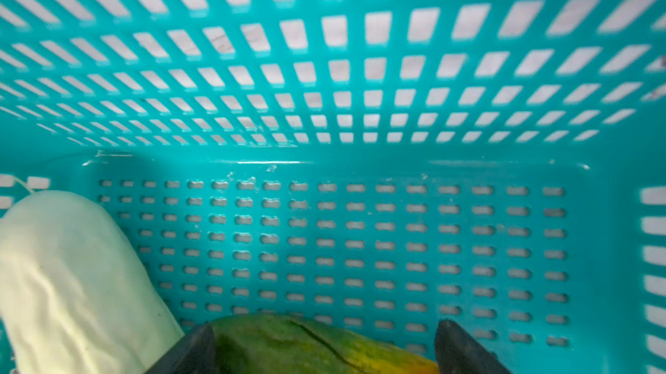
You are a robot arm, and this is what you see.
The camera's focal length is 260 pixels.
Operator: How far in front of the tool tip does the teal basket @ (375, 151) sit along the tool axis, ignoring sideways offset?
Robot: 5.6 centimeters
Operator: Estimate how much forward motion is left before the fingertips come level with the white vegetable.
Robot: 0.9 centimeters
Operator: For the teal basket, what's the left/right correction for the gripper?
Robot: right by 2.8 centimeters
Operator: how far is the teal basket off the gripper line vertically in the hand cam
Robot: up by 4.7 centimeters
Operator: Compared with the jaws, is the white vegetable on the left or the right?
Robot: left
